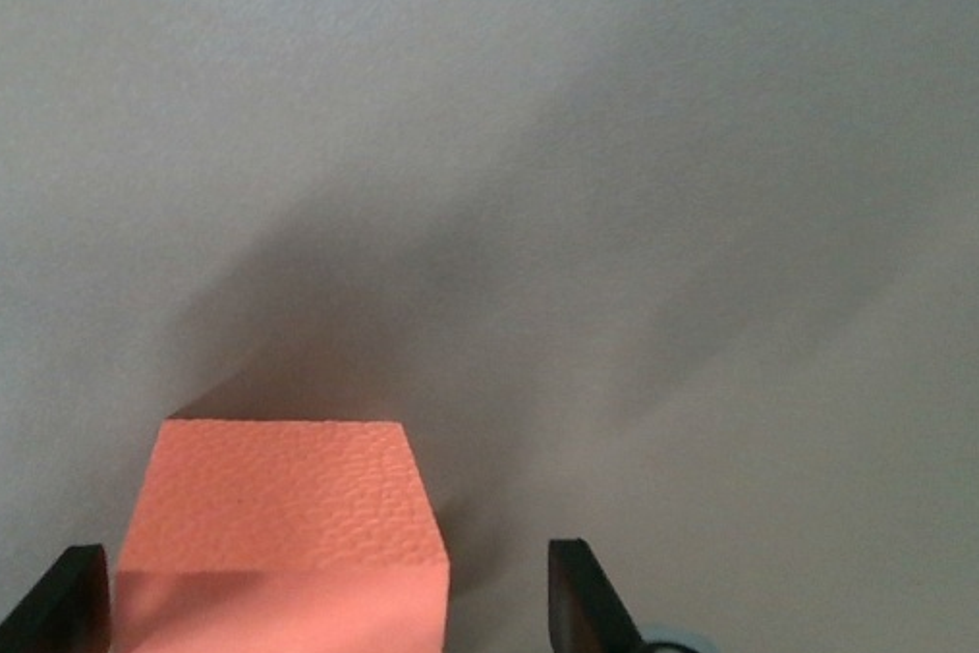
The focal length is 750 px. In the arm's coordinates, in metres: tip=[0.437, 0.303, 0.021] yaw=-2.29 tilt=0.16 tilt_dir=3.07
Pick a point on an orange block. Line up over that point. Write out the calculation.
Orange block: pixel (284, 576)
Where the gripper would land: (332, 551)
Gap right in the picture ≈ -0.009 m
Gap up in the picture ≈ 0.019 m (as if seen from straight overhead; perspective puts the point's pixel below the landing spot)
Picture right, in the arm's axes = (cos(yaw), sin(yaw)) = (cos(-2.29), sin(-2.29)) = (-0.659, -0.752)
Picture up, in the arm's axes = (-sin(yaw), cos(yaw)) = (0.752, -0.659)
Move = gap right × picture right + gap up × picture up = -0.009 × (-0.659, -0.752) + 0.019 × (0.752, -0.659) = (0.020, -0.006) m
Target = tip + move = (0.437, 0.303) + (0.020, -0.006) = (0.457, 0.297) m
Length of the move = √(0.020² + (-0.006)²) = 0.021 m
Lined up before the move (within 0.02 m)? 0.021 ≥ 0.02, so no
